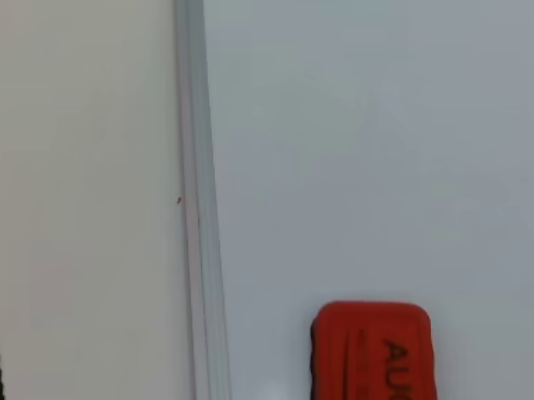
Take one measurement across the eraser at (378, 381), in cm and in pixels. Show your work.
Physical span ≈ 4.9 cm
Opposite edges: (313, 381), (434, 381)
Apparent span = 434 - 313 = 121 px
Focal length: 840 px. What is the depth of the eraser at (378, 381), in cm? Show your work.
Depth = focal length × physical span / apparent span = 840 × 4.9 / 121 = 34.0 cm
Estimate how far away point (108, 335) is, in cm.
37.0
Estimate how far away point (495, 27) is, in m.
0.47
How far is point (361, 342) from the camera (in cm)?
34.8
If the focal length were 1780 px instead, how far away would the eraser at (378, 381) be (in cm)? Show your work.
Depth = focal length × physical span / apparent span = 1780 × 4.9 / 121 = 72.1 cm
